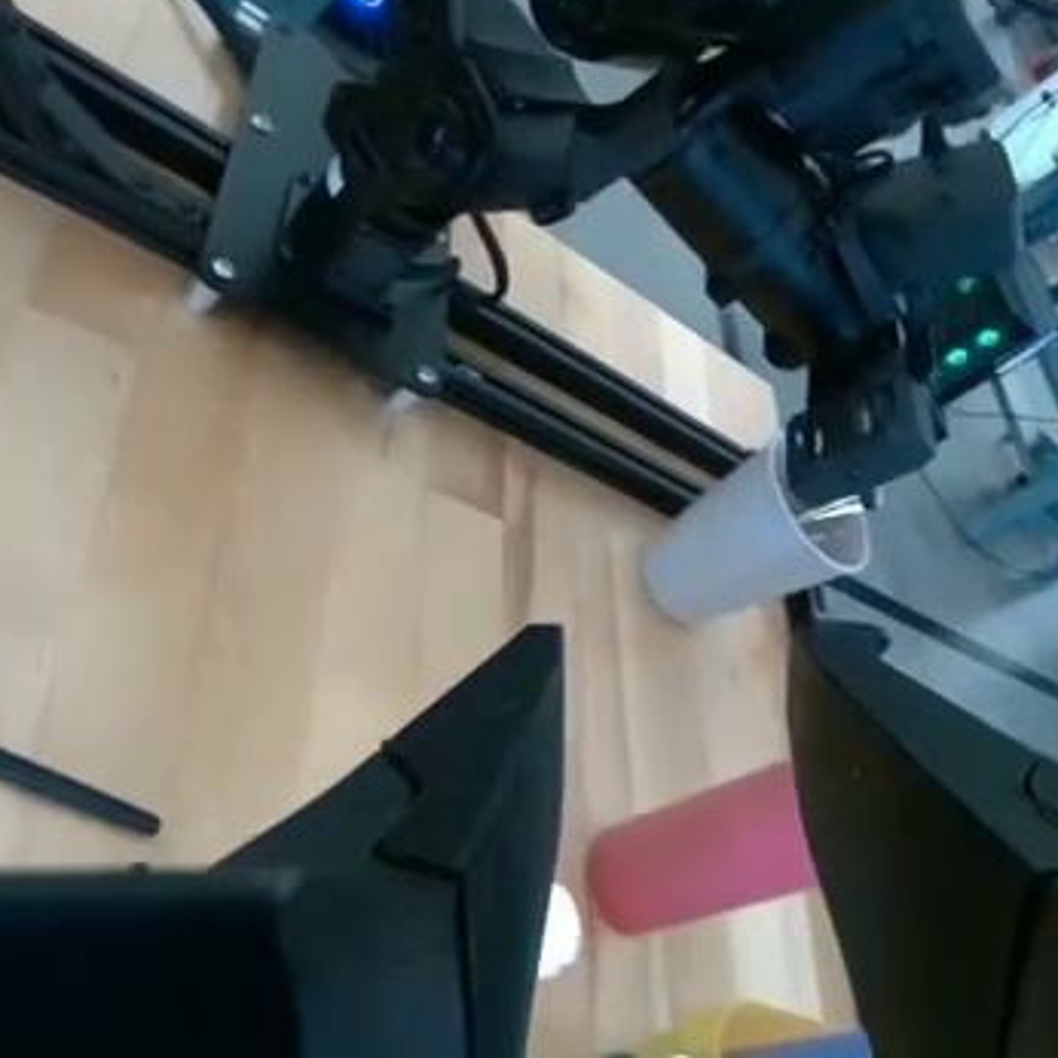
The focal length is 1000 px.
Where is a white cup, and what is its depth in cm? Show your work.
Pixel: (738, 554)
Opposite edges: (705, 492), (787, 595)
Apparent size = √((787 - 705)² + (595 - 492)²) = 132 px
Physical size ≈ 7.1 cm
Depth = focal length · physical size / apparent size = 1000 · 7.1 / 132 = 53.8 cm
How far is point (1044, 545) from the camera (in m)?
3.645
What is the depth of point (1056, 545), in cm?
364.6
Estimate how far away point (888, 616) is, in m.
2.677
